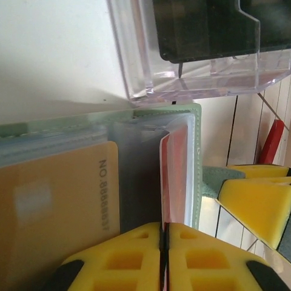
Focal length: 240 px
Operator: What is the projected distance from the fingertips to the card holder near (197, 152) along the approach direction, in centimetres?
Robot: Approx. 5.4 cm.
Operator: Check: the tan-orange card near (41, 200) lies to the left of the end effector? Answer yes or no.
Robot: yes
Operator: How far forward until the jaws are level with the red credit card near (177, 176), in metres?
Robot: 0.029 m more.
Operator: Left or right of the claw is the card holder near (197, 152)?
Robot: From what I can see, right.
